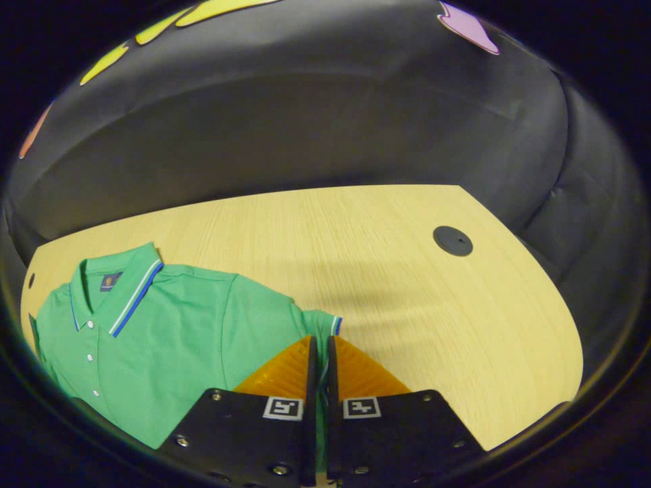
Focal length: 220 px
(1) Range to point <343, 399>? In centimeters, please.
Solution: About 6.6 cm.
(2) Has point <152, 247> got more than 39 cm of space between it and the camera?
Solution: No.
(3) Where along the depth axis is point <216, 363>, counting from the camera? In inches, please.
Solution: About 5.1 in.
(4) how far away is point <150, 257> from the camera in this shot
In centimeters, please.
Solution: About 18.3 cm.
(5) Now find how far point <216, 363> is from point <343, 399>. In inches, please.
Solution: About 4.6 in.
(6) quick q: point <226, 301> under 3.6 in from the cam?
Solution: No.
